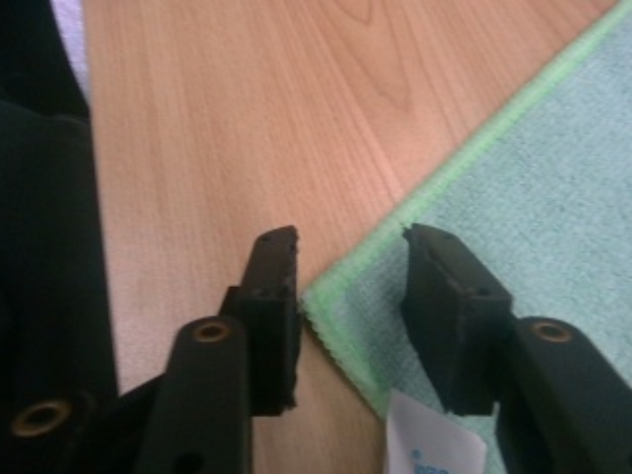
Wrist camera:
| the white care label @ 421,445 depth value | 8.1 cm |
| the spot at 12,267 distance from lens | 13.4 cm |
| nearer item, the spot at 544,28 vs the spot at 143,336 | the spot at 143,336 |
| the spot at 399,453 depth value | 8.1 cm |
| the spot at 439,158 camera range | 12.9 cm |
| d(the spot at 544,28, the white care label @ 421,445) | 14.2 cm |
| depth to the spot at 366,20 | 15.2 cm |
